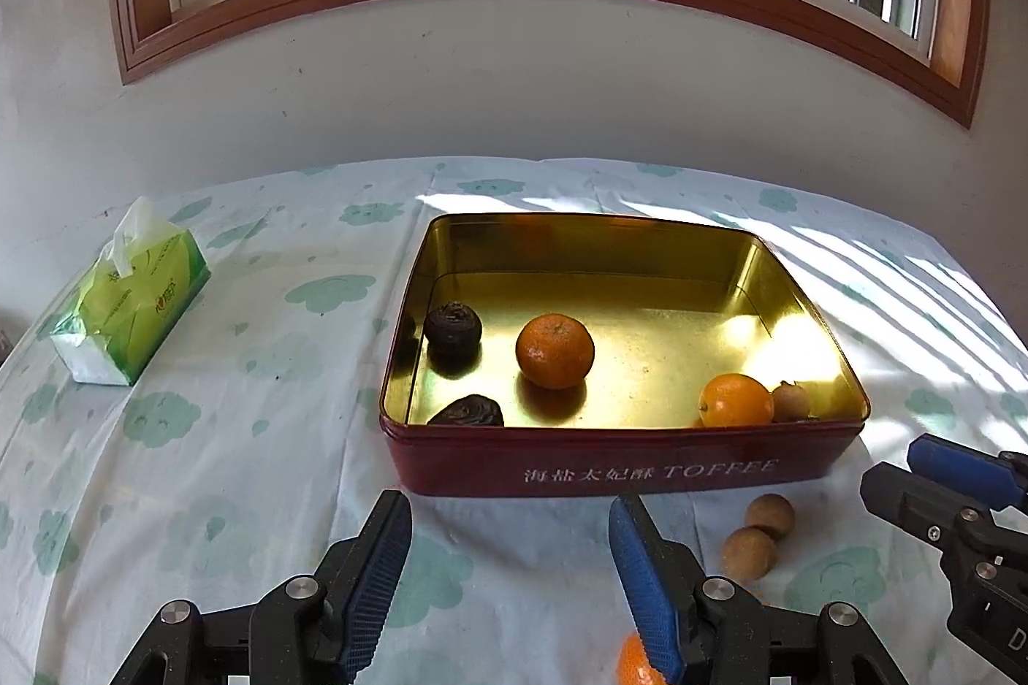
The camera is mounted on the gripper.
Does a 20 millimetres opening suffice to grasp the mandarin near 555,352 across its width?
no
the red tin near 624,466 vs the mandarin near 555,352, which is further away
My answer is the mandarin.
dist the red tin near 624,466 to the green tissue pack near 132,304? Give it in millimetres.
Roughly 343 millimetres in a straight line.
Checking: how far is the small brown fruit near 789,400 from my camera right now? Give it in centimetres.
Close to 21.6 centimetres.
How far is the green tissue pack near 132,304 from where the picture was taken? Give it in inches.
Its depth is about 9.5 inches.
